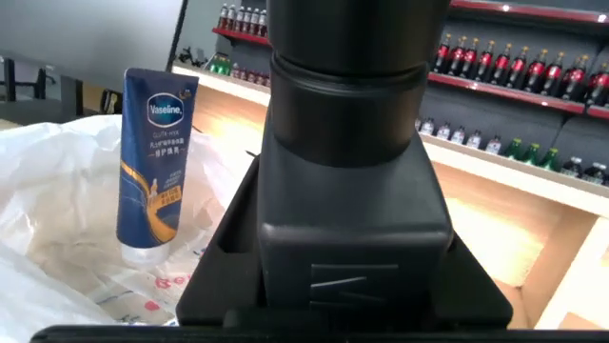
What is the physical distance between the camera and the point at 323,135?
0.07 metres

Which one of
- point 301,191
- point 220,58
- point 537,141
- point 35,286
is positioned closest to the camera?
point 301,191

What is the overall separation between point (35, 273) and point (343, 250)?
26.2cm

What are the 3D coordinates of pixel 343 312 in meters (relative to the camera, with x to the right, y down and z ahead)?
(0.009, 0.033, 0.072)

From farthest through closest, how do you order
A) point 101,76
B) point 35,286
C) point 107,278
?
point 101,76 > point 107,278 > point 35,286

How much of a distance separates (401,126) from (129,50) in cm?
74.5

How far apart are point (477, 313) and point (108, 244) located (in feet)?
1.19

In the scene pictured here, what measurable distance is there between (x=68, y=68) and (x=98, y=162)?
0.57 m

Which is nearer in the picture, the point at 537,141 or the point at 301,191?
the point at 301,191

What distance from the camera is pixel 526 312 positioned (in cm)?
40.7

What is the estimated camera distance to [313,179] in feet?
0.22

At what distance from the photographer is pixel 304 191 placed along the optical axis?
0.07m

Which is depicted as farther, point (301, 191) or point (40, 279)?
point (40, 279)

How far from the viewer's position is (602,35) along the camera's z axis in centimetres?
161.0

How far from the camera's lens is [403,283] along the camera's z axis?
0.219 ft

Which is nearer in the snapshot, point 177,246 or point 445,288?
point 445,288

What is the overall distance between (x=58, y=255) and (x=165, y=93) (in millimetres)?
194

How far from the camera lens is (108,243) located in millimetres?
330

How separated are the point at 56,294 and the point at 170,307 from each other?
87mm

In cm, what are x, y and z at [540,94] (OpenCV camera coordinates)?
(133.7, -43.3, 172.6)

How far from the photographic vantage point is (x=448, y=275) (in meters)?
0.07

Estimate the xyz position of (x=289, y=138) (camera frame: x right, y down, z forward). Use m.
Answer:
(-0.003, -0.008, 0.071)

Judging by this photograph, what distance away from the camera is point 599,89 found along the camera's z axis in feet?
5.19
